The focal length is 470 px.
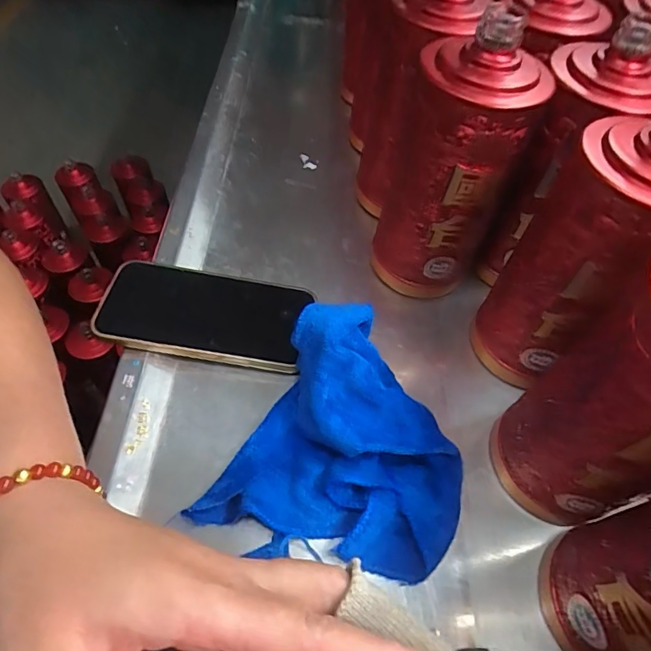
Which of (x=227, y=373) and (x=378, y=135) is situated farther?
(x=378, y=135)

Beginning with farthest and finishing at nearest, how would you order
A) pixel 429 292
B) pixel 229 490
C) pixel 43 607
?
pixel 429 292, pixel 229 490, pixel 43 607

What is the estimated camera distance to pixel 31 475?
0.605ft

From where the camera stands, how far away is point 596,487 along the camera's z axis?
0.834ft

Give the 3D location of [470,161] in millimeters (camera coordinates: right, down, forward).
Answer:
(94, -106, 304)

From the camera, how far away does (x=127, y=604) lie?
14.6cm

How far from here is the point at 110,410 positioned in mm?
318

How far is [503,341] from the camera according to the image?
345 millimetres

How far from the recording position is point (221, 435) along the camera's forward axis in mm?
316

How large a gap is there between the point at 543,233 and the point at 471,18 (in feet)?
0.658

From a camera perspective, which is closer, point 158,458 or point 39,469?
point 39,469

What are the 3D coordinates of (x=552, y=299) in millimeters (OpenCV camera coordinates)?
(144, -17, 298)

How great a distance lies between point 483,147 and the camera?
29.6 centimetres

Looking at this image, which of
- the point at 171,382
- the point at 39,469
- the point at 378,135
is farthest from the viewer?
the point at 378,135

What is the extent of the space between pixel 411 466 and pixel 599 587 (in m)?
0.114

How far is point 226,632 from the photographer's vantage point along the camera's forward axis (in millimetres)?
149

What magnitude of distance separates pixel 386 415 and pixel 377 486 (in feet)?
0.141

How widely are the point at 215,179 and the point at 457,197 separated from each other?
254mm

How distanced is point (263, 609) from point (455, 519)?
0.172 m

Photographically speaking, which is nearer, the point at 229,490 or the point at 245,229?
the point at 229,490

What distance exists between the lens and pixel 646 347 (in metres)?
0.197

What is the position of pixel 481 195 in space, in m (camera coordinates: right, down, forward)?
(0.108, -0.090, 0.326)

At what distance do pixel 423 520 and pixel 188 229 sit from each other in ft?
0.990
